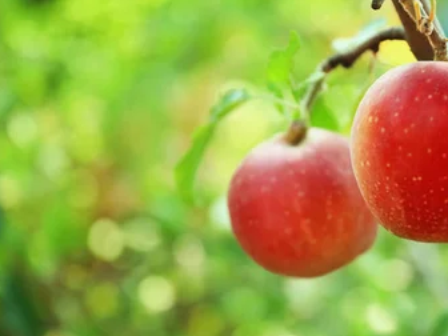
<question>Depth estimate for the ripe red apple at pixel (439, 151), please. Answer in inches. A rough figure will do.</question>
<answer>19</answer>
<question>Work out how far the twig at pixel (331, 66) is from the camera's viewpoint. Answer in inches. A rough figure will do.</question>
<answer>23</answer>
